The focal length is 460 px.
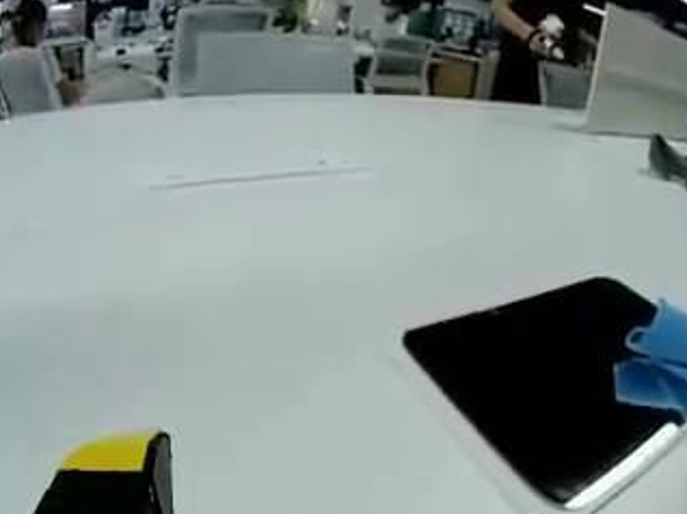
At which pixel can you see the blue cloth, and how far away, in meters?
(679, 368), 0.247 meters

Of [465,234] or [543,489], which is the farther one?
[465,234]

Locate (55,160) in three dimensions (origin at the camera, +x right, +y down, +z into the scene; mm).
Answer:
(-510, -165, 669)

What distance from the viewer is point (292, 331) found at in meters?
0.32

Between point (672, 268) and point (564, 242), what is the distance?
136 millimetres

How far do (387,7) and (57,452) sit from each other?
4736 millimetres

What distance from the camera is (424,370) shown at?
0.28m

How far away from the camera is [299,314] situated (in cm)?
33.5

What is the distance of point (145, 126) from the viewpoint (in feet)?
2.80

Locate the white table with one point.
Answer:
(150, 268)

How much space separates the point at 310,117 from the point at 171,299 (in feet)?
2.24

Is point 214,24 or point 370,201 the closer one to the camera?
point 370,201

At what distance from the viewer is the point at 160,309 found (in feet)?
1.09

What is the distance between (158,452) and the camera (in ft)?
0.31

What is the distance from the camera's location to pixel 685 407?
0.23 meters

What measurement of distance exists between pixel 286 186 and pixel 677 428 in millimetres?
501

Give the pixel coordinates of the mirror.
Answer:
[549,381]

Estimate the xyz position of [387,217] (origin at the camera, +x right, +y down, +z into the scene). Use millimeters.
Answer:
(49, -44, 506)

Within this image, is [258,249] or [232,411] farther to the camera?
[258,249]

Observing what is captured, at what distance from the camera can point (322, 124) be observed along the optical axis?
87.7 centimetres
